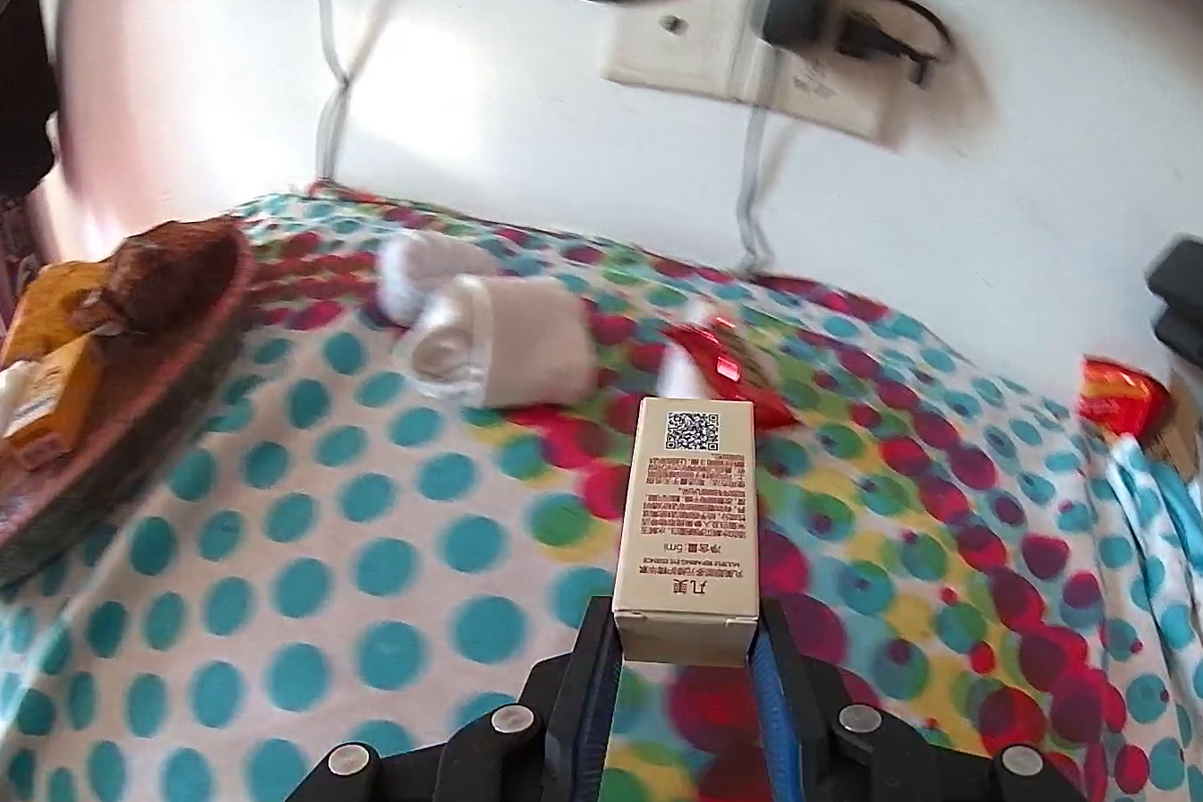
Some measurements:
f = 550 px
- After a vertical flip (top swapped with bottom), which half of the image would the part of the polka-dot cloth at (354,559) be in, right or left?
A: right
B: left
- B
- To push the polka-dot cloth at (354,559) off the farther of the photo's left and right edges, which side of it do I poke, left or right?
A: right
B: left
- B
